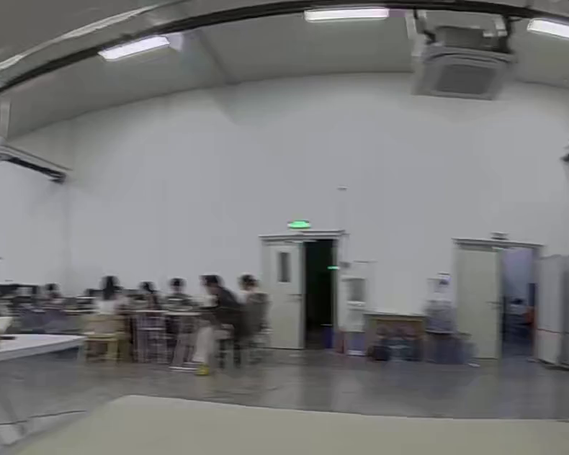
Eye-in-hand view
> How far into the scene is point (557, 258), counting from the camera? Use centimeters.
617.4
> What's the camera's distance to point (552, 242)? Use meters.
7.017
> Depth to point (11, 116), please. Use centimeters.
799.1
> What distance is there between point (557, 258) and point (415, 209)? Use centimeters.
268.5
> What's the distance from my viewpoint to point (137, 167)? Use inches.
328.1
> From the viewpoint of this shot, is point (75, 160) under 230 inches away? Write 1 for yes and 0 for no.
0
